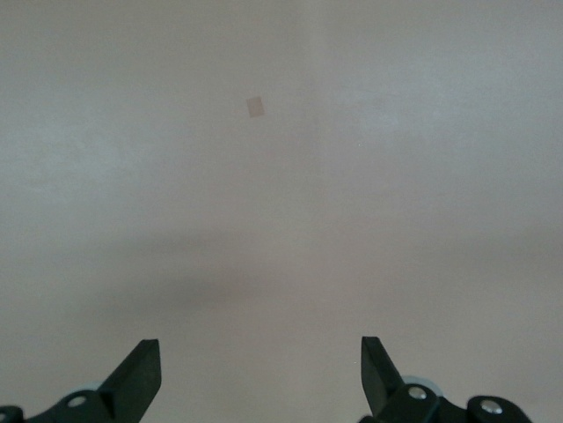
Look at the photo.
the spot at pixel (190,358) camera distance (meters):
0.616
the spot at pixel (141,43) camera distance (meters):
0.530
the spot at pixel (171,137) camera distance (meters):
0.553
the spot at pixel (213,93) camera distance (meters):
0.540
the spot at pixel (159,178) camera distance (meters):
0.564
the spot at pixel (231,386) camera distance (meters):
0.624
